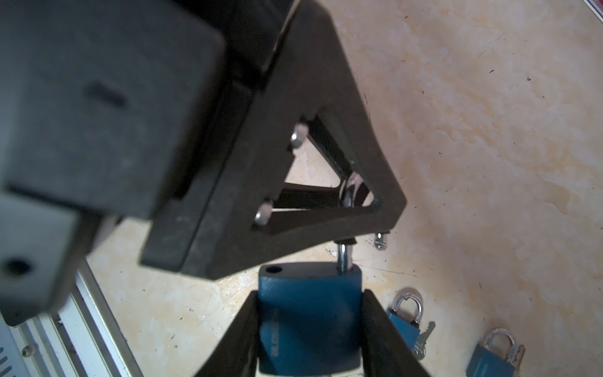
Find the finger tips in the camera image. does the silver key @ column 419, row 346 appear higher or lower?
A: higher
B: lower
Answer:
B
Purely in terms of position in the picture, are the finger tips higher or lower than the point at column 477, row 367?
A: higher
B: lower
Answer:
A
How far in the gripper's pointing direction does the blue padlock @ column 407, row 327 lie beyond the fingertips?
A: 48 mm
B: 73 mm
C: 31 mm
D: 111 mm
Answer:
B
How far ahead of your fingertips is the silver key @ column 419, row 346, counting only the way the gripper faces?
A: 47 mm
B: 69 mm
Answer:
B
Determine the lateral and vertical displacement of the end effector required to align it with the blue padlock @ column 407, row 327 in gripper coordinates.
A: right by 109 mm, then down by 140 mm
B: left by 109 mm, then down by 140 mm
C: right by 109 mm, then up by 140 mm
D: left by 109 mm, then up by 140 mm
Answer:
A
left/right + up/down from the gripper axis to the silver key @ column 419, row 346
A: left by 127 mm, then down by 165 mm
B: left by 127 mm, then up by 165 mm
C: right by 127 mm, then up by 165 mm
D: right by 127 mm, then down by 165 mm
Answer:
D
